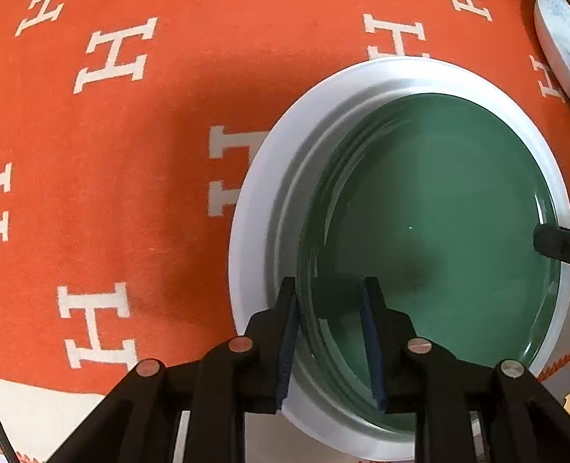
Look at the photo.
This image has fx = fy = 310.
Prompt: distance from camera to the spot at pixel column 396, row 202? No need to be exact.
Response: 14 cm

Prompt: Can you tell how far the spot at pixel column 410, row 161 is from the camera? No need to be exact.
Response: 14 cm

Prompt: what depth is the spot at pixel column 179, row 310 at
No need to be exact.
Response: 13 cm

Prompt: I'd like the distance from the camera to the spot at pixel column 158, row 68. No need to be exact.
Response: 14 cm

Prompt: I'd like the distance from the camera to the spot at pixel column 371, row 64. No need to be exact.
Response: 13 cm

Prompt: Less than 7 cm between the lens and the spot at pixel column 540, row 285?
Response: No

